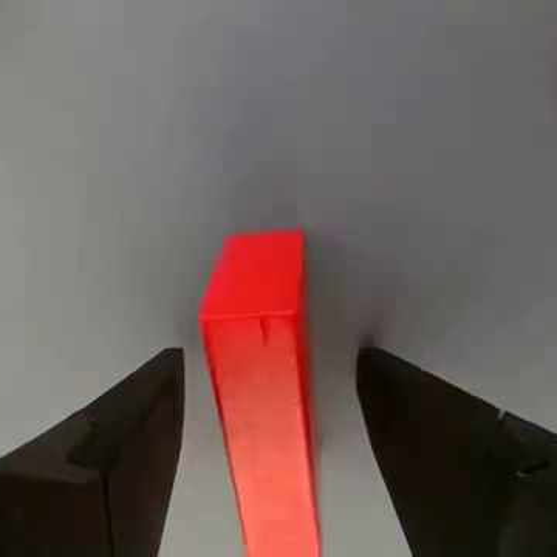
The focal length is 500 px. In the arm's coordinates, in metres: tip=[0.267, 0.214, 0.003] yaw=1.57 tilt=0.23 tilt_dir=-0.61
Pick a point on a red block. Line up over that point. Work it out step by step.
Red block: at (260, 386)
Where the gripper would land: (273, 365)
Error right in the image ~ -0.002 m
Error up in the image ~ 0.014 m, after correcting for the viewing angle (in raw pixels, the point is below the landing spot)
Image right, in the arm's axes = (cos(yaw), sin(yaw)) = (cos(1.57), sin(1.57)) = (0.001, 1.000)
Image up, in the arm's axes = (-sin(yaw), cos(yaw)) = (-1.000, 0.001)
Move = error right * image right + error up * image up = -0.002 * (0.001, 1.000) + 0.014 * (-1.000, 0.001) = (-0.014, -0.002) m
Goal = tip + move = (0.267, 0.214) + (-0.014, -0.002) = (0.253, 0.212) m
Length of the move = sqrt((-0.014)**2 + (-0.002)**2) = 0.014 m
Lined up to begin with (within 0.02 m)? 0.014 < 0.02, so yes
